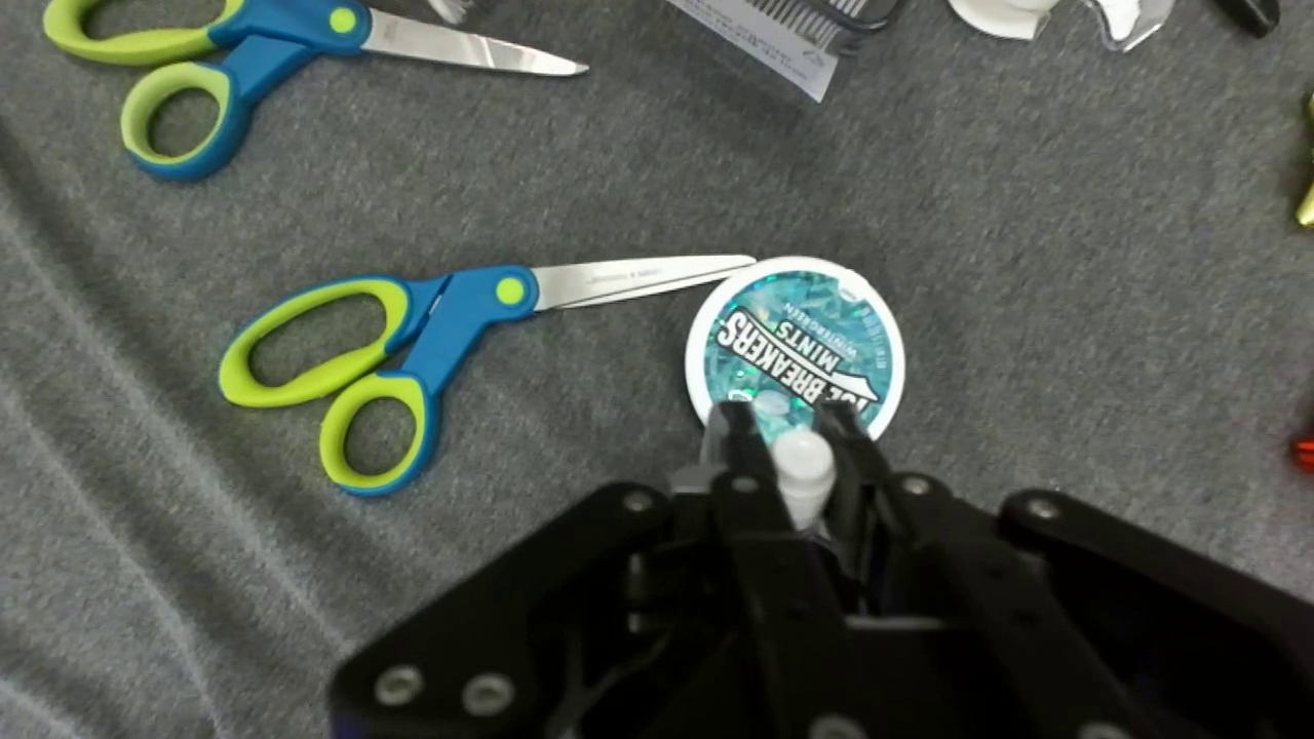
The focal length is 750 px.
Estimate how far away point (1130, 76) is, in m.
0.288
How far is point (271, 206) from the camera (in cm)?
29.4
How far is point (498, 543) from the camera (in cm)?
28.9
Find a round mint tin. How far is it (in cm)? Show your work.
Position in the image: (797, 328)
Edge pixels: (683, 352), (903, 345)
Apparent span = √((903 - 683)² + (352 - 345)²) = 220 px
Physical span ≈ 7.8 cm
Depth = focal length × physical span / apparent span = 750 × 7.8 / 220 = 26.6 cm
